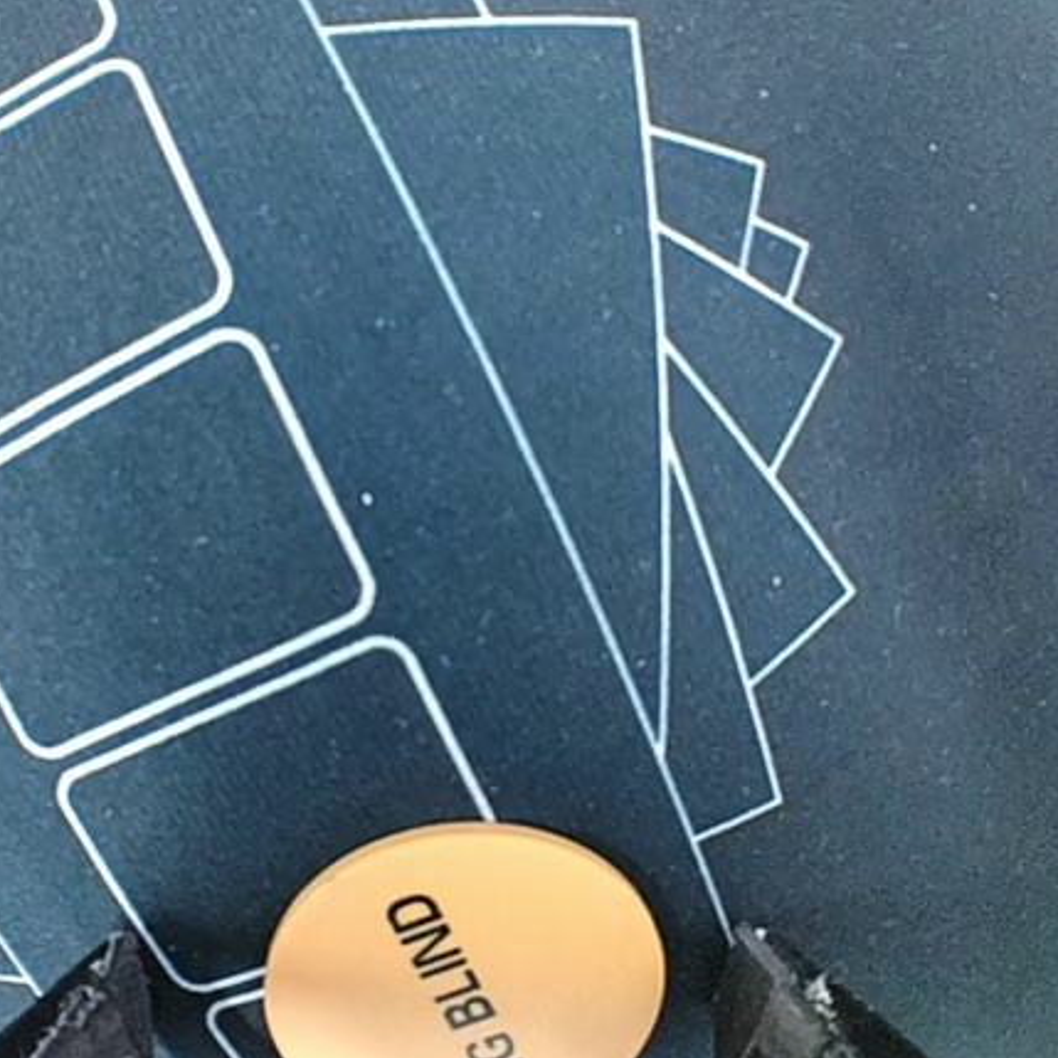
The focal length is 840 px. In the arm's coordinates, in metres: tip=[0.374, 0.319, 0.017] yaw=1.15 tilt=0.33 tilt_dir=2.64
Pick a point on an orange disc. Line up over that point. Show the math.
Orange disc: pixel (467, 975)
Spot straight below the gripper: (440, 992)
Error right in the picture ≈ 0.003 m
Error up in the picture ≈ 0.003 m
Picture right, in the arm's axes = (cos(yaw), sin(yaw)) = (cos(1.15), sin(1.15)) = (0.408, 0.913)
Picture up, in the arm's axes = (-sin(yaw), cos(yaw)) = (-0.913, 0.408)
Move = error right × picture right + error up × picture up = 0.003 × (0.408, 0.913) + 0.003 × (-0.913, 0.408) = (-0.002, 0.004) m
New position = tip + move = (0.374, 0.319) + (-0.002, 0.004) = (0.372, 0.323) m
Distance to move = √((-0.002)² + 0.004²) = 0.004 m
Lined up to begin with (within 0.02 m)? 0.004 < 0.02, so yes
